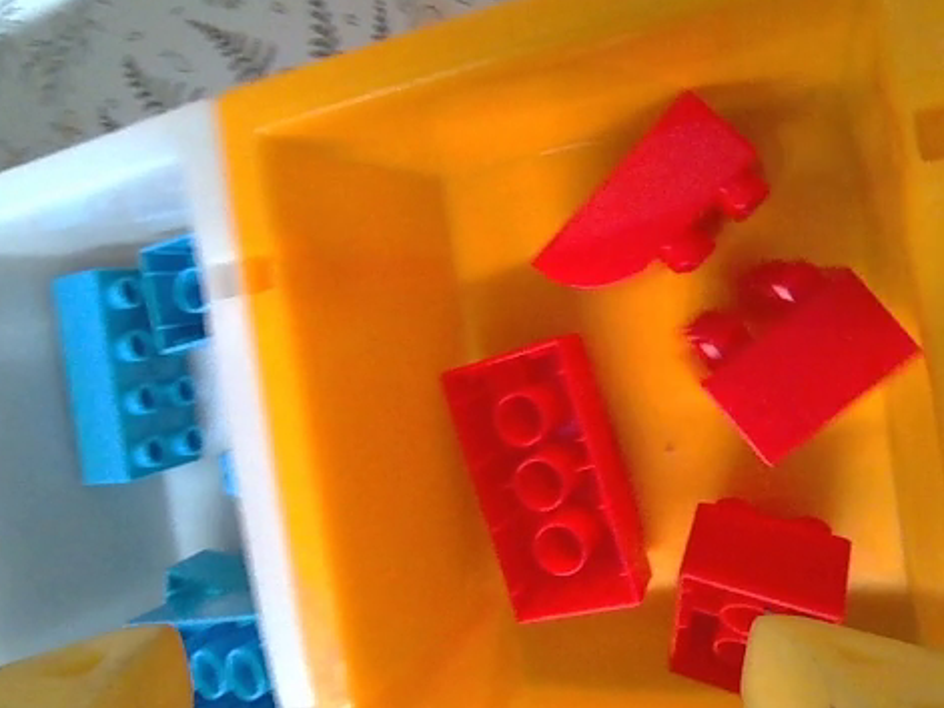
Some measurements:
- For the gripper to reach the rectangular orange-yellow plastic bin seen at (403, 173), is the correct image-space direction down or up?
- up
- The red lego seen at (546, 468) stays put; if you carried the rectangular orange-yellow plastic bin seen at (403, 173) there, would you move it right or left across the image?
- right
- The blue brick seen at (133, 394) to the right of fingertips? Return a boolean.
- false
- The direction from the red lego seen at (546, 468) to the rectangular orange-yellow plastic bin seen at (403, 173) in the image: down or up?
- up
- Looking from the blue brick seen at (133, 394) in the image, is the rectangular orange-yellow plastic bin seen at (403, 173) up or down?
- up
